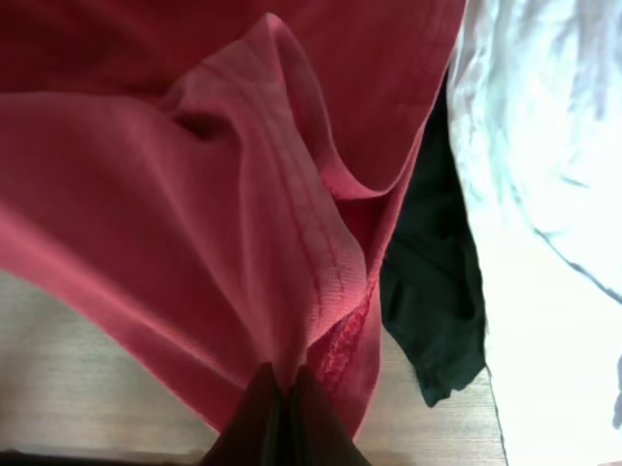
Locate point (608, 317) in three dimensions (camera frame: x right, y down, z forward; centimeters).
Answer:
(20.7, 5.9, 30.6)

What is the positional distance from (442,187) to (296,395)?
21.8 centimetres

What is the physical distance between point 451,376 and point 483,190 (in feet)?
0.510

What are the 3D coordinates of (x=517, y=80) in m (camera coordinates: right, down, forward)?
(0.114, -0.085, 0.240)

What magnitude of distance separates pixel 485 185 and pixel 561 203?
50 millimetres

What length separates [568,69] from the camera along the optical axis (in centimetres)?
23.3

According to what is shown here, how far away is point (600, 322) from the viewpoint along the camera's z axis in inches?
12.13

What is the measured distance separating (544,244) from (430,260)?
7.0 centimetres

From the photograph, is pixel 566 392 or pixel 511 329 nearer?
pixel 511 329

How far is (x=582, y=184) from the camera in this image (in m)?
0.256

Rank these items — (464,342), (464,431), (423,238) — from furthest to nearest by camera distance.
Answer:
(464,431), (464,342), (423,238)

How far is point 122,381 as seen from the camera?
15.33 inches

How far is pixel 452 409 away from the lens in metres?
0.360

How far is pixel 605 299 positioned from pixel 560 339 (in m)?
0.041

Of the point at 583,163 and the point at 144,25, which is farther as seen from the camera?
the point at 583,163

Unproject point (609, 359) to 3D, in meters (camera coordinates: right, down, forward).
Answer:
(0.220, 0.093, 0.323)

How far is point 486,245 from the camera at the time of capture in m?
0.268

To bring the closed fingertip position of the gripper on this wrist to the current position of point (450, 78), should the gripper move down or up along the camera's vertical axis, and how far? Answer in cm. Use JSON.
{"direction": "up", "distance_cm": 12.2}

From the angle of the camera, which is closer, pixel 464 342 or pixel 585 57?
pixel 585 57

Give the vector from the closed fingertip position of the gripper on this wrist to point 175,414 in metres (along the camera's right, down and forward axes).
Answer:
(-0.125, 0.142, 0.303)

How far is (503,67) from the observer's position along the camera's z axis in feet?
0.785

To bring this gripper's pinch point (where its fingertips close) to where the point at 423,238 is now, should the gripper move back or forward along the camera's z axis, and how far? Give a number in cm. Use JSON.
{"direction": "forward", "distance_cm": 19.5}

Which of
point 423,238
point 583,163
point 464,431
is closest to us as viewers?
point 583,163

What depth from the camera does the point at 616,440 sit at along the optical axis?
35.2 cm

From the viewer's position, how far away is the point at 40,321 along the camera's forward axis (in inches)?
14.71

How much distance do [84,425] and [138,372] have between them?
4.18 inches

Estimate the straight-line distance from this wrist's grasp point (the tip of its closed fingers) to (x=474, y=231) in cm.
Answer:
20.3
